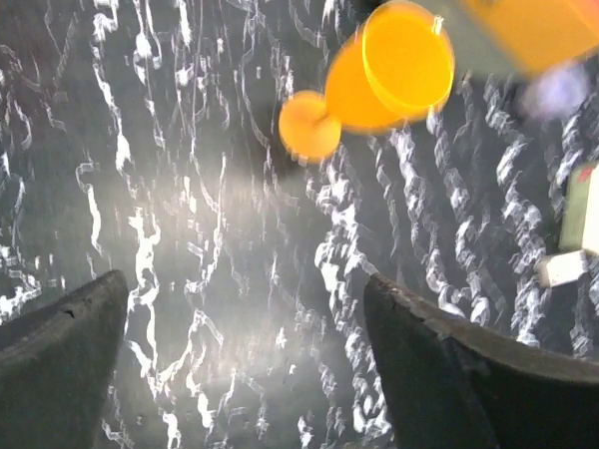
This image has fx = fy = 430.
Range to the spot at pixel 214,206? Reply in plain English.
The spot at pixel 214,206 sits 42.9 centimeters from the camera.
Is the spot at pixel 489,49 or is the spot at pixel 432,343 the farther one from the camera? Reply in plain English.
Of the spot at pixel 489,49 and the spot at pixel 432,343, the one farther from the camera is the spot at pixel 489,49.
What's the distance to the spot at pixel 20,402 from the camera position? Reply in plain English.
The image puts the spot at pixel 20,402 at a depth of 7.4 centimeters.
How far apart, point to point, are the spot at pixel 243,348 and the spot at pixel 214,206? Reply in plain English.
Going straight from the spot at pixel 243,348 to the spot at pixel 214,206 covers 14.6 centimeters.
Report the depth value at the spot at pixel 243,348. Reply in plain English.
The distance between the lens and the spot at pixel 243,348 is 42.8 centimeters.
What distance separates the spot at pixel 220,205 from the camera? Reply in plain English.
The distance from the camera to the spot at pixel 220,205 comes out to 43.2 centimeters.
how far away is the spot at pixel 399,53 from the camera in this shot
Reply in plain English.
Relative to the camera, the spot at pixel 399,53 sits at a depth of 37.7 centimeters.
